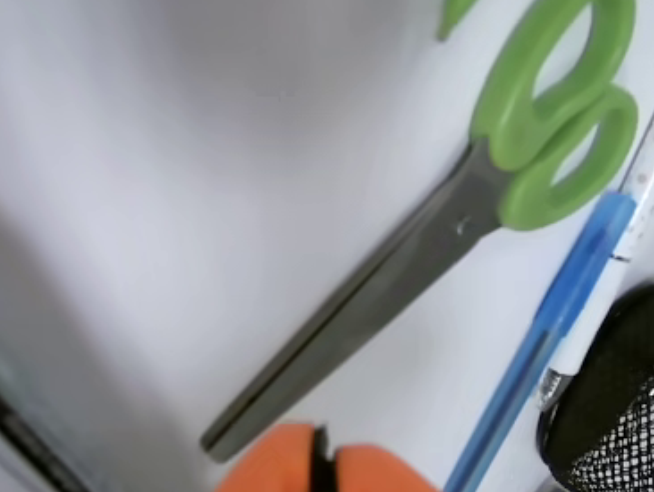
Between the point at 567,233 and the point at 490,475, the greater distance from the camera belongs to the point at 490,475.
The point at 649,288 sits 211 mm from the camera.
Depth-wise, of the point at 626,77 and the point at 553,441, the nearer is the point at 626,77.
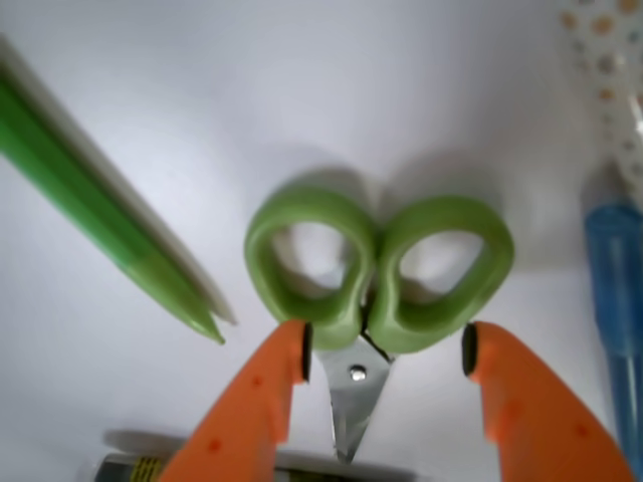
Between the point at 71,273 and the point at 84,124, the greater distance from the camera belongs to the point at 71,273.
The point at 76,42 sits 52 mm from the camera.
Depth-wise, of the point at 78,433 and the point at 208,335, the nearer is the point at 208,335.
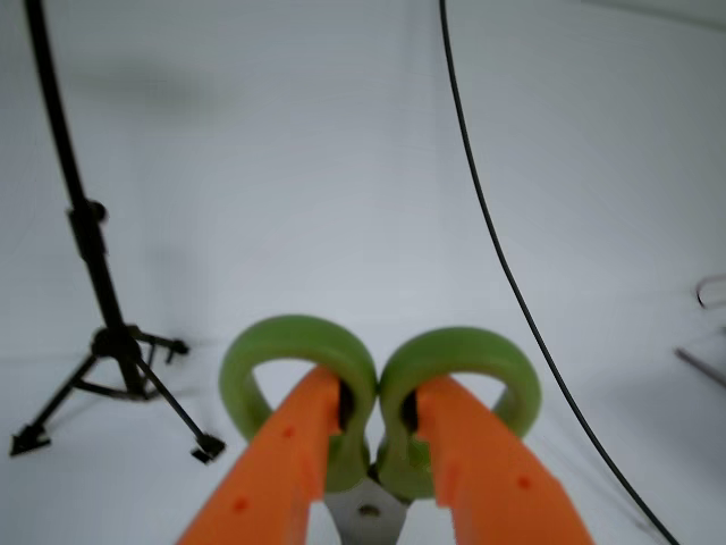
Between the point at 44,153 and the point at 219,291, the greater distance from the camera belongs to the point at 219,291.
The point at 660,411 sits 450 mm from the camera.
Depth-wise, of the point at 452,162 and the point at 31,80, the nearer is the point at 31,80.
